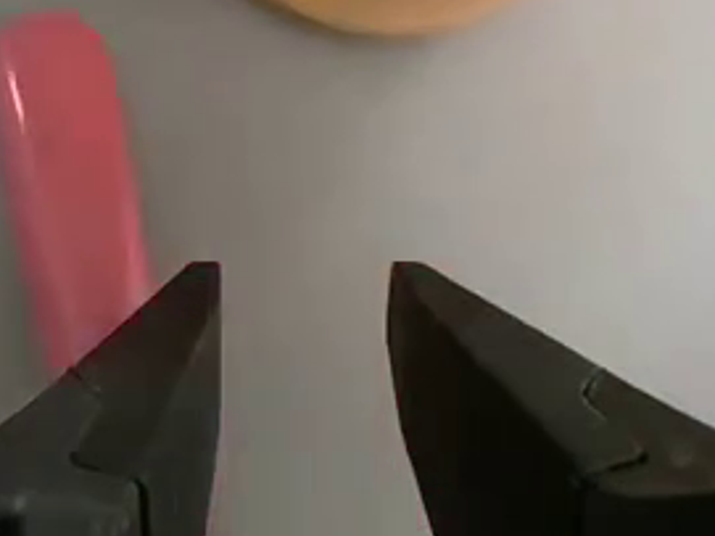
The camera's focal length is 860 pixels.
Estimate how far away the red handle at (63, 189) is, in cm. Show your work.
True size ≈ 2.0 cm
Endpoints: (5, 201), (134, 176)
Apparent size = √((134 - 5)² + (201 - 176)²) = 131 px
Depth = focal length · true size / apparent size = 860 · 2.0 / 131 = 13.1 cm
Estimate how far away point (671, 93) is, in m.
0.163
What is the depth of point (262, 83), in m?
0.145
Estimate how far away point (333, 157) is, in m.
0.143
